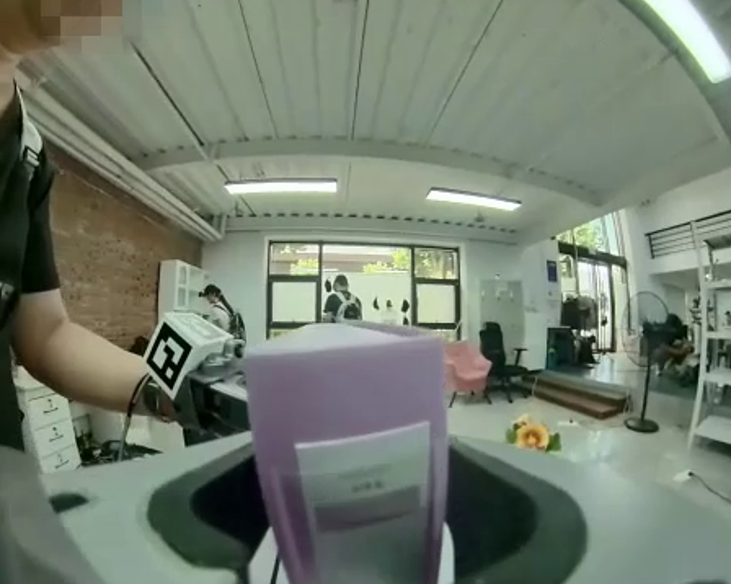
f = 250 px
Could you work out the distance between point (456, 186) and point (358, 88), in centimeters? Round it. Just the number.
187

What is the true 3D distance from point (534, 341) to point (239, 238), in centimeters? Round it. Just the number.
539

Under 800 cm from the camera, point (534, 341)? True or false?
True.

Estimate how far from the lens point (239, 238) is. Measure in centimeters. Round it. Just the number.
391

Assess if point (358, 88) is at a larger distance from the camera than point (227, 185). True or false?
False.

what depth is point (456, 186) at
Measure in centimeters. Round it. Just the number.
303

